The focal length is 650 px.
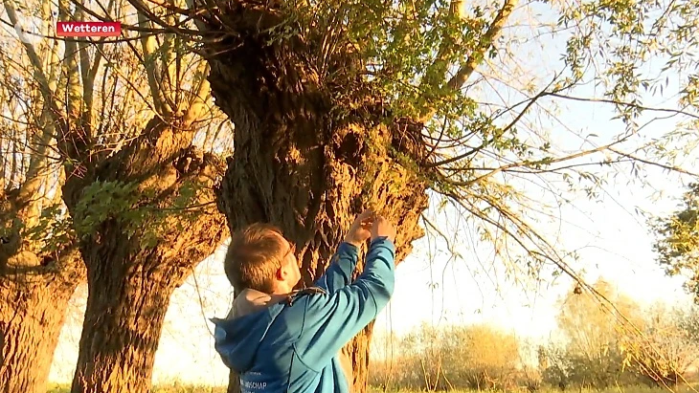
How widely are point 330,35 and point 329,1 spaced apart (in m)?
0.35

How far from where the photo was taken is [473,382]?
882cm

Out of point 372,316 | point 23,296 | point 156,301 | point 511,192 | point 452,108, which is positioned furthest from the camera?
point 23,296

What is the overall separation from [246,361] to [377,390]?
476cm

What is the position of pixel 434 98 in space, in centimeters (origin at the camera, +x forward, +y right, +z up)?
(361, 47, 54)

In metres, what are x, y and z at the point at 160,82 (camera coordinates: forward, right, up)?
(6.74, -1.95, 1.18)

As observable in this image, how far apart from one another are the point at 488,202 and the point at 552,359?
5.33m

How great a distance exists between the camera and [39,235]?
19.9 feet

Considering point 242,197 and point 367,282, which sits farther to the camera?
point 242,197

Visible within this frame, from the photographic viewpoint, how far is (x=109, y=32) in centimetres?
533

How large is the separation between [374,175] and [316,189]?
1.23ft

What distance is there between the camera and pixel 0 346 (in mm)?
8827

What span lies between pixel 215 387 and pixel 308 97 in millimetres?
7251

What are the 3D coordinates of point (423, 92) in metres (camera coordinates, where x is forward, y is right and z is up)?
(3.59, 0.41, 0.57)

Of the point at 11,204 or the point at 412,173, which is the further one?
the point at 11,204

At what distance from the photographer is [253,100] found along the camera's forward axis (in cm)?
416

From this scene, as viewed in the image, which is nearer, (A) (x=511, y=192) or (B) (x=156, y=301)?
(A) (x=511, y=192)

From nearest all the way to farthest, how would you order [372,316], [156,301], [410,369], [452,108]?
1. [372,316]
2. [452,108]
3. [410,369]
4. [156,301]

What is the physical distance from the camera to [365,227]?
2.78 meters

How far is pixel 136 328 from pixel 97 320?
0.43m

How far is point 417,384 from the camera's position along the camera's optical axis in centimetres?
737

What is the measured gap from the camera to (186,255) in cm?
738

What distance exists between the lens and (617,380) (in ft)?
23.5
